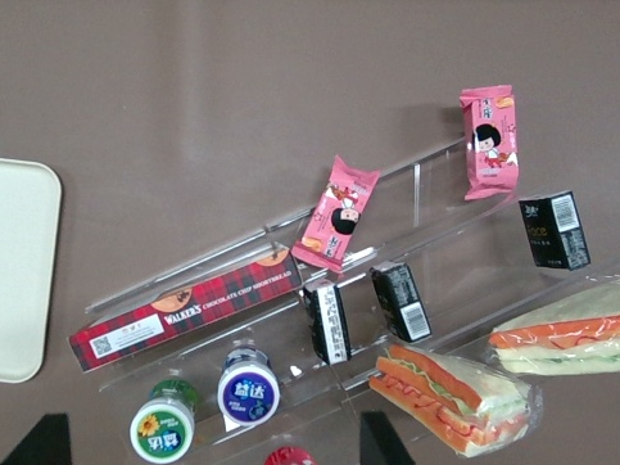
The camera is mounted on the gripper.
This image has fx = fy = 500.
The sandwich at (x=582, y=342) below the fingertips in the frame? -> No.
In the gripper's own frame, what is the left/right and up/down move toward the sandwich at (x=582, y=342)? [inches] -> It's 11.1 inches to the right and 2.2 inches down in the gripper's frame.
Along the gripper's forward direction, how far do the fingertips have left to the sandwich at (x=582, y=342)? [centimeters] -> The sandwich at (x=582, y=342): 24.4 centimeters.
